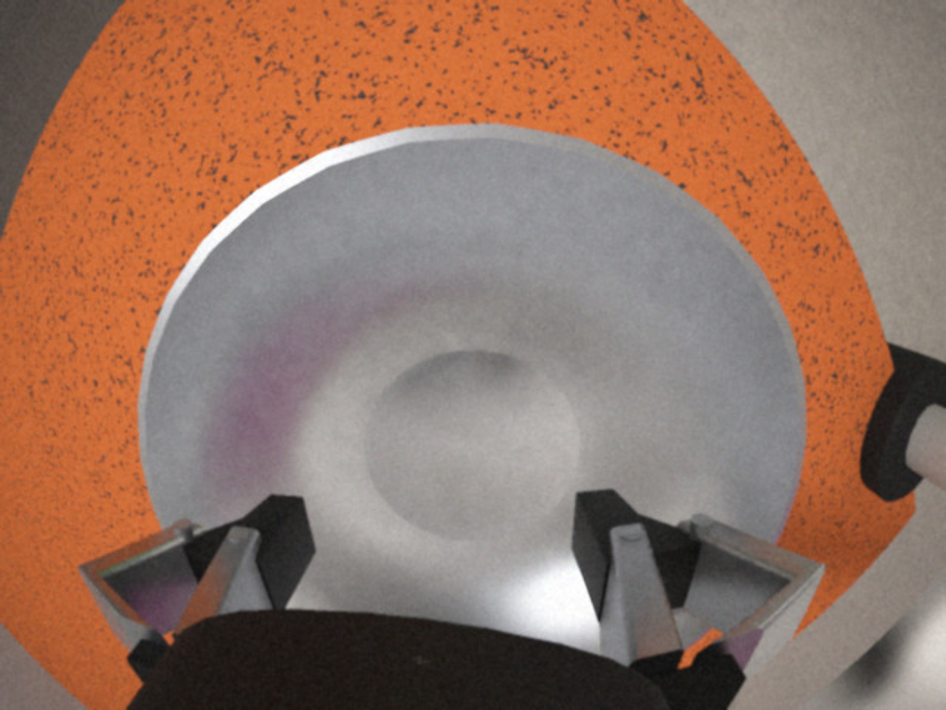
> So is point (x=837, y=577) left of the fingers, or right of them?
right
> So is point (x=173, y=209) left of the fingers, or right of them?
left
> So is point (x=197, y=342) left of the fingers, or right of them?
left
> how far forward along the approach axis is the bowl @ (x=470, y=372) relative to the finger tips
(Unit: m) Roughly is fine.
0.06 m
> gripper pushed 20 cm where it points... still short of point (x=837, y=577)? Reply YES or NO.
NO
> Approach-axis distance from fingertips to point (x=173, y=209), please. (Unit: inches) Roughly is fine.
2 in
